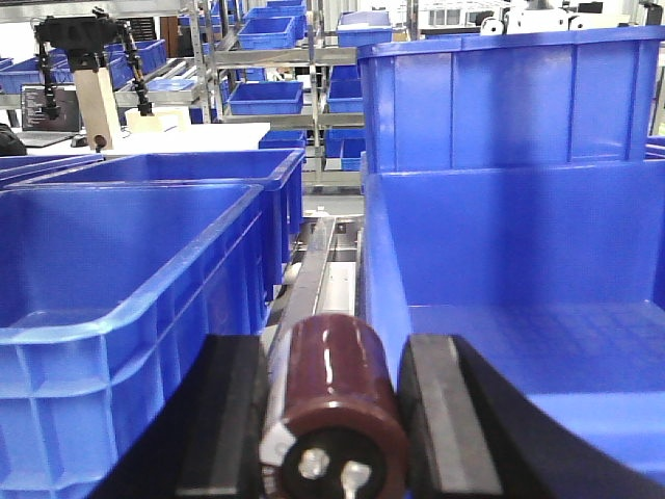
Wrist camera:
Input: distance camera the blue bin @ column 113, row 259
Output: 64 cm
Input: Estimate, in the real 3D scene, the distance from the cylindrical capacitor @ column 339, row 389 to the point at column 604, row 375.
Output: 45 cm
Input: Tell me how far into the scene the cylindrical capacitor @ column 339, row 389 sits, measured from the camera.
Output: 10 cm
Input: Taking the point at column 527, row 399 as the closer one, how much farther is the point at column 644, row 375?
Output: 37 cm
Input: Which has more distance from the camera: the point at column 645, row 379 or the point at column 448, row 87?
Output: The point at column 448, row 87
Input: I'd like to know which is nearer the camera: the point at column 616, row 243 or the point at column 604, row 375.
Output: The point at column 604, row 375
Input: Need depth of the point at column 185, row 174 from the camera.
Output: 105 cm
